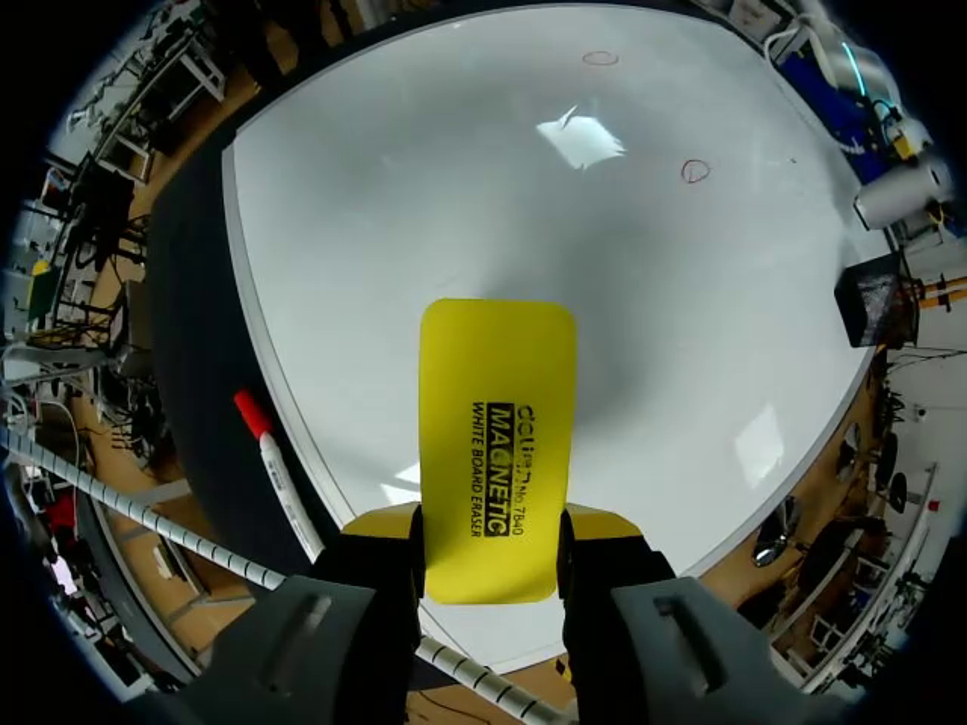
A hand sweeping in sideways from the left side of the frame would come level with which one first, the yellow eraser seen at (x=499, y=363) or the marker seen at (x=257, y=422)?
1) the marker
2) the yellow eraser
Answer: 1
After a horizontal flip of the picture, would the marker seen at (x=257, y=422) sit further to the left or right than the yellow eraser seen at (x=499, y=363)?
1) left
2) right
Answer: 2
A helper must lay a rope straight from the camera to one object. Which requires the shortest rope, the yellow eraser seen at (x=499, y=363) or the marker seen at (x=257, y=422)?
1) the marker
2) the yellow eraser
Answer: 2
